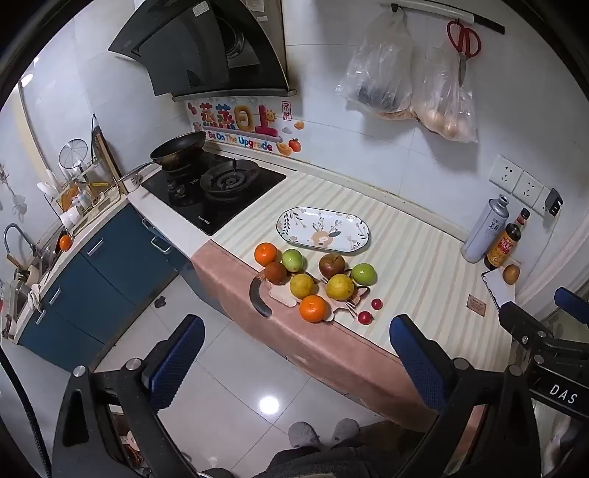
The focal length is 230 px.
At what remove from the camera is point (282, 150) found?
901mm

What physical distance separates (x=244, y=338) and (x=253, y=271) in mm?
810

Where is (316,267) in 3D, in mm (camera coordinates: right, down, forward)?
(55, 48, 606)

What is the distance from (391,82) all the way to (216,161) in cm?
90.1

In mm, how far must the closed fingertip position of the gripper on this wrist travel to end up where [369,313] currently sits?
412

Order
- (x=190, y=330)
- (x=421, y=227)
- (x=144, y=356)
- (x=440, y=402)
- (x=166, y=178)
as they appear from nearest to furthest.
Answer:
(x=440, y=402) < (x=190, y=330) < (x=421, y=227) < (x=166, y=178) < (x=144, y=356)

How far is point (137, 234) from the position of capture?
109.1 centimetres

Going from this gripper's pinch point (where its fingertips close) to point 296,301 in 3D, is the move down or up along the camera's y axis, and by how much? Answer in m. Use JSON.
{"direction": "down", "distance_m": 0.091}

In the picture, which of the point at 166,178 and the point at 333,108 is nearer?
the point at 333,108

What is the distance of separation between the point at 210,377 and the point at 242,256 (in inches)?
35.56

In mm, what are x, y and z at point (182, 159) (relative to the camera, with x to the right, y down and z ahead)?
(-536, -428, 912)

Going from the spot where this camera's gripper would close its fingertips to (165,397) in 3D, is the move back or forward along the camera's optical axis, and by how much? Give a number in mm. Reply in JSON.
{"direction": "back", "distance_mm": 64}

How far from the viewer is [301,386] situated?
1.055 meters

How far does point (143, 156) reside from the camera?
0.999m

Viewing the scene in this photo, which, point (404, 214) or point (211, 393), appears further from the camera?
point (211, 393)

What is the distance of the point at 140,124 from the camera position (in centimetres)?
87.5

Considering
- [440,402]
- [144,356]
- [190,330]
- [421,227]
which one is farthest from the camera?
[144,356]

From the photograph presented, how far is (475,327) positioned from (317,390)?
88.5cm

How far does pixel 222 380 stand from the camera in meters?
1.076

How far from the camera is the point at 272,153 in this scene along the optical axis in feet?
3.093

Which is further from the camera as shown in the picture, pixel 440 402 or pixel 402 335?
pixel 402 335

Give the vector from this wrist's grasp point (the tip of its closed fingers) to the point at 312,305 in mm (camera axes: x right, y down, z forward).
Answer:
(36, 87, 355)

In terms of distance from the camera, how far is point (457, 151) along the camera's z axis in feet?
1.559

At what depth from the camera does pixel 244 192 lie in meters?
0.835

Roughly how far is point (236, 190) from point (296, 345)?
0.577 m

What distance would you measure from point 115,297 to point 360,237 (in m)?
1.462

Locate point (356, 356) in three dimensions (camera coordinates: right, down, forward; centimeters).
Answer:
(13.4, 23.4, 44.8)
